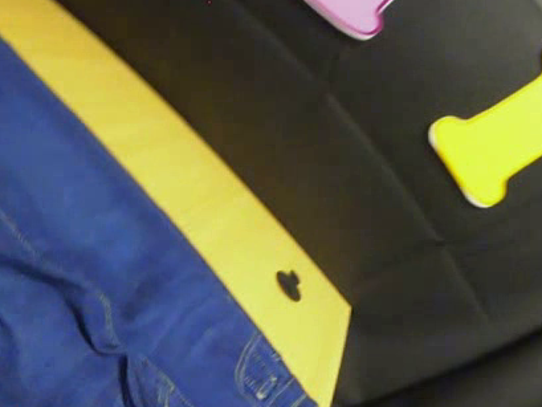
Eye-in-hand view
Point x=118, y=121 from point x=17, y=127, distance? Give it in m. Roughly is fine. approx 0.19 meters
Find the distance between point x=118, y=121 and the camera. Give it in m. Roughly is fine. Roughly 0.52 meters from the viewpoint.
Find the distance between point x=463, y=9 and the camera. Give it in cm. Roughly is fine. About 50 centimeters.
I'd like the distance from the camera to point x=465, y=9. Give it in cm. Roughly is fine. 50 centimeters, roughly.
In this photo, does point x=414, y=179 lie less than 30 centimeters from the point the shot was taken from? No.
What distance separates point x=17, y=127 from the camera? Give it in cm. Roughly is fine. I'd estimate 34 centimeters.
